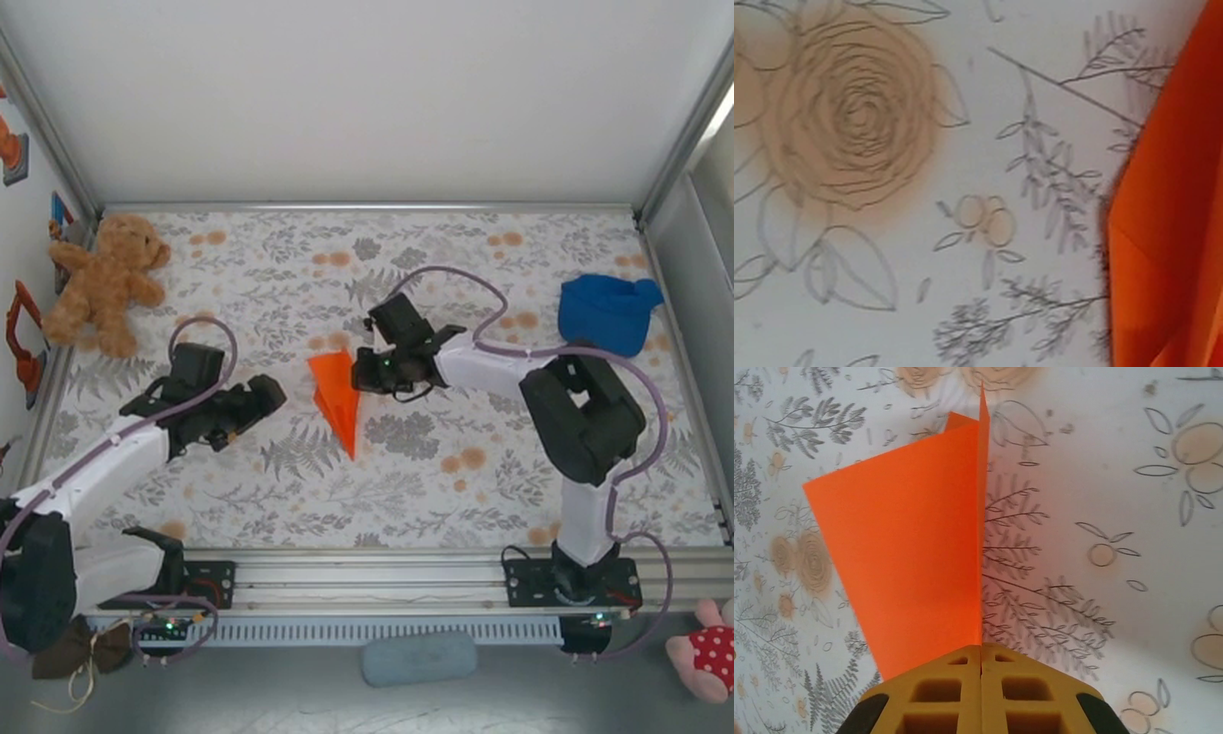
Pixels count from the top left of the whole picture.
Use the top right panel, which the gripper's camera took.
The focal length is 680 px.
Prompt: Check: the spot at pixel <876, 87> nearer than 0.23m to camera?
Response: yes

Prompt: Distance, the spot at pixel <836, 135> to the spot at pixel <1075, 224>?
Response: 0.075m

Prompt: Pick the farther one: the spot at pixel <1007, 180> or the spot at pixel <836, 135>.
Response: the spot at pixel <1007, 180>

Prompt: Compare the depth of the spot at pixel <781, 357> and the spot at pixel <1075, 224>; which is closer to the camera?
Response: the spot at pixel <781, 357>

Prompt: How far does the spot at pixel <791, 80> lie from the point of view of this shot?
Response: 0.133m

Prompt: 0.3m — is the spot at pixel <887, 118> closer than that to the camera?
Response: yes

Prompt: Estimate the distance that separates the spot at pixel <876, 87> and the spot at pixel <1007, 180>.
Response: 0.043m

